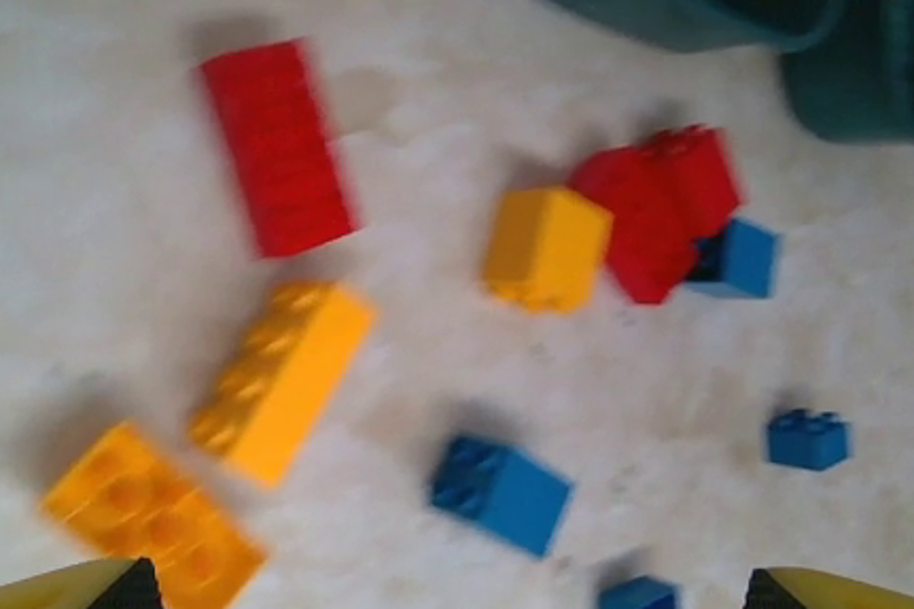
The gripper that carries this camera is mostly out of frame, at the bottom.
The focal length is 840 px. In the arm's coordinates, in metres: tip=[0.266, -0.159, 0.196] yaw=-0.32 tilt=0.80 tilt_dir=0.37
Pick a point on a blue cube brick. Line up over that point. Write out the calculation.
Blue cube brick: pixel (736, 270)
Going straight down, the gripper lands at: (50, 426)
Error right in the picture ≈ 0.278 m
Error up in the picture ≈ 0.054 m
Picture right, in the arm's axes = (cos(yaw), sin(yaw)) = (cos(-0.32), sin(-0.32)) = (0.949, -0.315)
Picture up, in the arm's axes = (-sin(yaw), cos(yaw)) = (0.315, 0.949)
Move = error right · picture right + error up · picture up = 0.278 · (0.949, -0.315) + 0.054 · (0.315, 0.949) = (0.281, -0.036) m
Goal = tip + move = (0.266, -0.159) + (0.281, -0.036) = (0.547, -0.195) m
Length of the move = √(0.281² + (-0.036)²) = 0.283 m
Already lined up (within 0.02 m)? 0.283 ≥ 0.02, so no
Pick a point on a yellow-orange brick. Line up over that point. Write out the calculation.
Yellow-orange brick: pixel (274, 393)
Going straight down, the gripper lands at: (50, 426)
Error right in the picture ≈ 0.053 m
Error up in the picture ≈ 0.010 m
Picture right, in the arm's axes = (cos(yaw), sin(yaw)) = (cos(-0.32), sin(-0.32)) = (0.949, -0.315)
Picture up, in the arm's axes = (-sin(yaw), cos(yaw)) = (0.315, 0.949)
Move = error right · picture right + error up · picture up = 0.053 · (0.949, -0.315) + 0.010 · (0.315, 0.949) = (0.053, -0.007) m
Goal = tip + move = (0.266, -0.159) + (0.053, -0.007) = (0.319, -0.166) m
Length of the move = √(0.053² + (-0.007)²) = 0.053 m
Already lined up (within 0.02 m)? 0.053 ≥ 0.02, so no
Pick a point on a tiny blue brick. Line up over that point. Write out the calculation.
Tiny blue brick: pixel (490, 484)
Going straight down, the gripper lands at: (50, 426)
Error right in the picture ≈ 0.138 m
Error up in the picture ≈ -0.027 m
Picture right, in the arm's axes = (cos(yaw), sin(yaw)) = (cos(-0.32), sin(-0.32)) = (0.949, -0.315)
Picture up, in the arm's axes = (-sin(yaw), cos(yaw)) = (0.315, 0.949)
Move = error right · picture right + error up · picture up = 0.138 · (0.949, -0.315) + (-0.027) · (0.315, 0.949) = (0.122, -0.069) m
Goal = tip + move = (0.266, -0.159) + (0.122, -0.069) = (0.388, -0.228) m
Length of the move = √(0.122² + (-0.069)²) = 0.140 m
Already lined up (within 0.02 m)? 0.140 ≥ 0.02, so no
